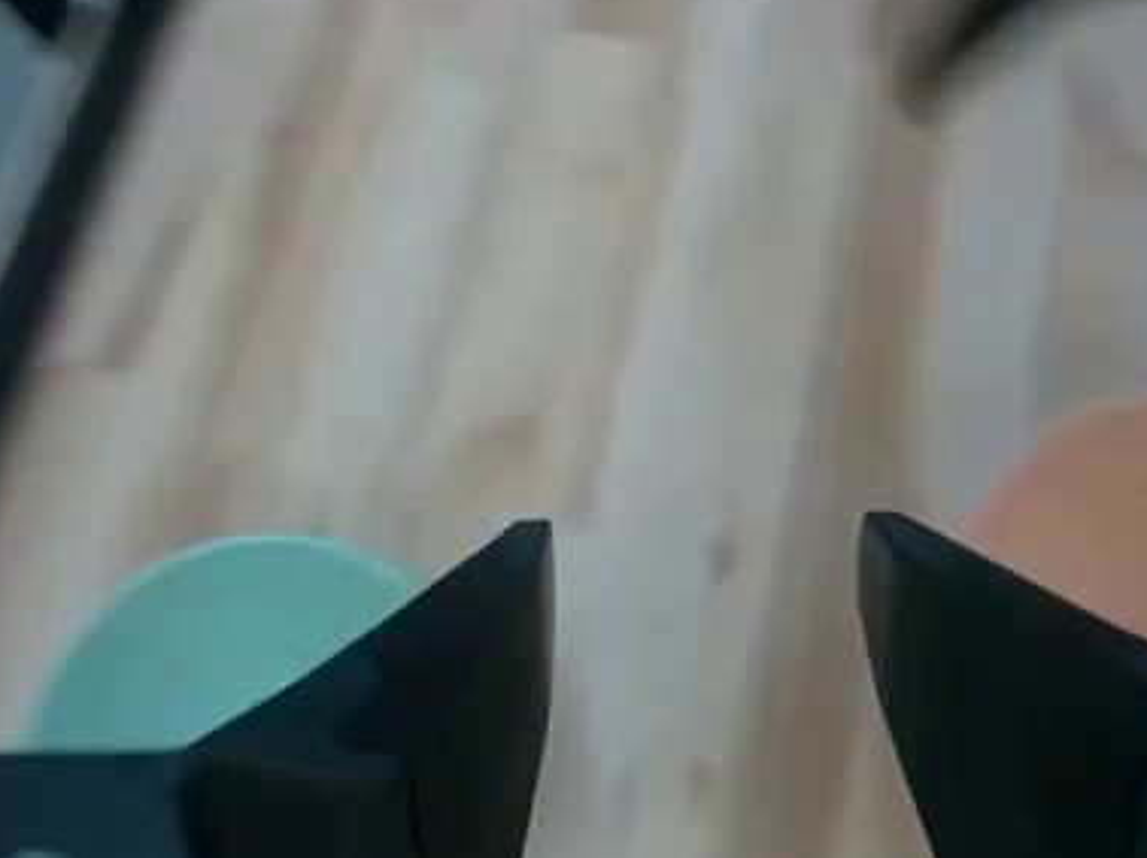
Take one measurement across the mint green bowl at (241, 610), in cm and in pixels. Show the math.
Real span ≈ 11.3 cm
Edges: (22, 740), (350, 549)
Span in the image = sqrt((350 - 22)^2 + (740 - 549)^2) = 380 px
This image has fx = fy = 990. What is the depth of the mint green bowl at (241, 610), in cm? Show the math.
Distance = focal length * real span / span in the image = 990 * 11.3 / 380 = 29.4 cm
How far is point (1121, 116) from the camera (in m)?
0.40
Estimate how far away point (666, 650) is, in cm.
35.3
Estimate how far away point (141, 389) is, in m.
0.41
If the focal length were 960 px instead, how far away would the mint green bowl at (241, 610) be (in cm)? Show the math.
Distance = focal length * real span / span in the image = 960 * 11.3 / 380 = 28.5 cm
